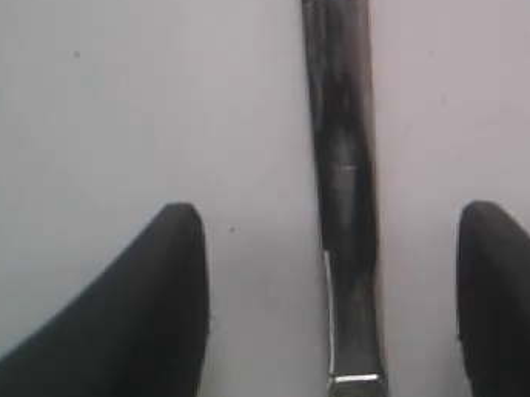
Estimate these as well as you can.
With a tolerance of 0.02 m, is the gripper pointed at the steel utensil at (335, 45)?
no

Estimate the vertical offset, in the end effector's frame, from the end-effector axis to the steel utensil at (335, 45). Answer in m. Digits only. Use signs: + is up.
0.03

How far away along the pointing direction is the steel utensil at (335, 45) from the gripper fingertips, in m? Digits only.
0.03

